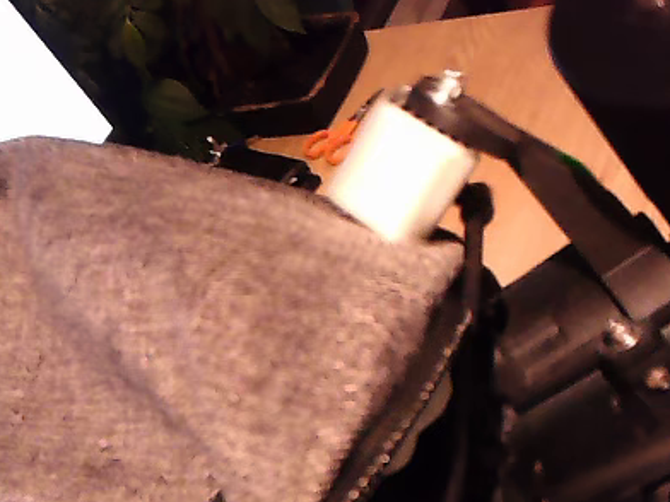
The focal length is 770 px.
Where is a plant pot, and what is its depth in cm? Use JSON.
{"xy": [293, 99], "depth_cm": 69.2}
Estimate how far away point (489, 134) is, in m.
0.17
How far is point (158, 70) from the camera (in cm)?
70.8
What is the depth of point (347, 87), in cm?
72.2
